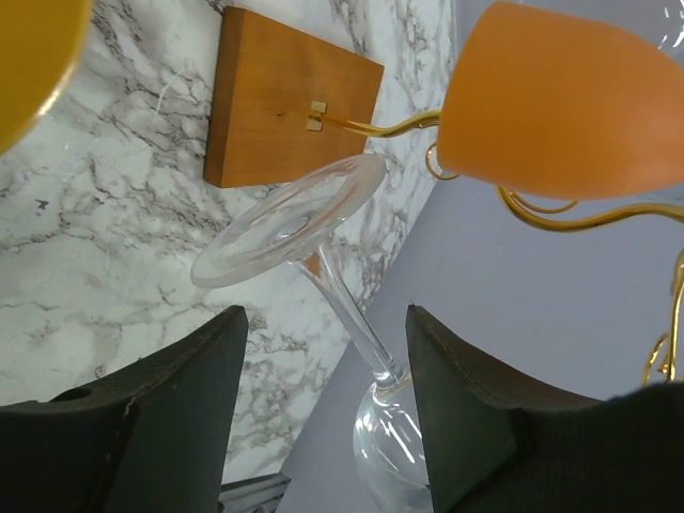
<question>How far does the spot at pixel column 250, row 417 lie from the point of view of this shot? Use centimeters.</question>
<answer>Approx. 54.1 cm</answer>
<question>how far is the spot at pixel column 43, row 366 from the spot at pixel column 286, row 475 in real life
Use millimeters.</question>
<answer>Approx. 580 mm</answer>
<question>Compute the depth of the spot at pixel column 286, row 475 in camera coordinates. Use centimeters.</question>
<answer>Approx. 74.4 cm</answer>
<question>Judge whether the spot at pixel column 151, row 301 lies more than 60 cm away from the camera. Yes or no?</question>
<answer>No</answer>
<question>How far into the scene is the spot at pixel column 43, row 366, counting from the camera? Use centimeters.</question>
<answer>Approx. 26.4 cm</answer>
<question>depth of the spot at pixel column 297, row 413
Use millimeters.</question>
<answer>Approx. 678 mm</answer>
